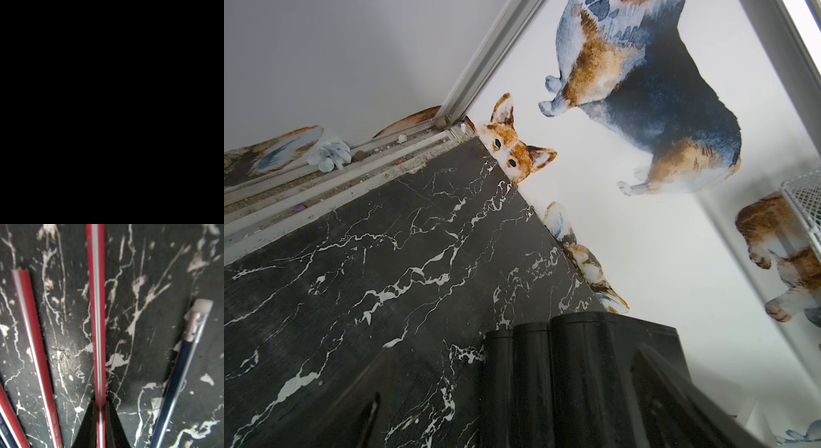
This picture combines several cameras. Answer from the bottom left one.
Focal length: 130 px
Of the spot at x=122, y=331 and the spot at x=122, y=421, the one nearer the lens is the spot at x=122, y=331.
The camera is separated from the spot at x=105, y=348 by 6.6cm.
Relative to the camera, the spot at x=183, y=363 sits at a depth of 6.8cm.
Measured from the camera, the spot at x=193, y=362 is 7.1cm away.
The spot at x=170, y=314 lies at roughly 6.1cm from the camera.
